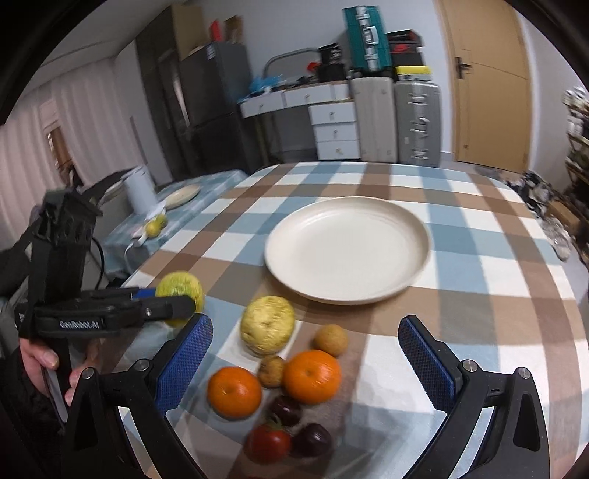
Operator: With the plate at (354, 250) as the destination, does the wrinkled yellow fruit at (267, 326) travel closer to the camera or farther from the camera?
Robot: farther
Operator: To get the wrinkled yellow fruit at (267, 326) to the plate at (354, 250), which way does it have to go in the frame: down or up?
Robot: up
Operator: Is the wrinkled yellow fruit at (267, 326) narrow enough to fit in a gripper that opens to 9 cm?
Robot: Yes.
